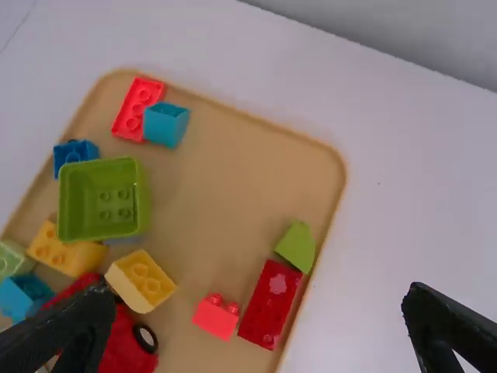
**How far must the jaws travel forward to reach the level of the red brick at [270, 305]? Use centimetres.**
around 10.6 cm

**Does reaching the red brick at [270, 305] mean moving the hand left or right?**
right

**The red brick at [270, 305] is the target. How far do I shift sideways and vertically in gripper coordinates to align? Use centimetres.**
right: 1.2 cm, down: 11.7 cm

